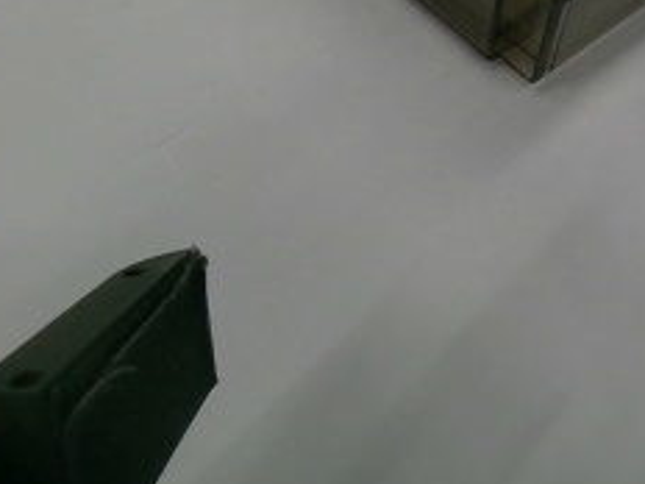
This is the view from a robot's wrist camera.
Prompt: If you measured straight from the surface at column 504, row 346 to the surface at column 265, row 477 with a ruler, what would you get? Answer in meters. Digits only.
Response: 0.058

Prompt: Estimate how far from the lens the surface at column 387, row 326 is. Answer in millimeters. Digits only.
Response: 138

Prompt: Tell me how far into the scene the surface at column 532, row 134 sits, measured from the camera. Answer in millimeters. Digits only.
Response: 158

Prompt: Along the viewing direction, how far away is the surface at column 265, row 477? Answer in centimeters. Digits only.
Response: 12.7

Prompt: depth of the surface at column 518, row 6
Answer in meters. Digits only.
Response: 0.151

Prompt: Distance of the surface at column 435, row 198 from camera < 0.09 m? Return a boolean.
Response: False

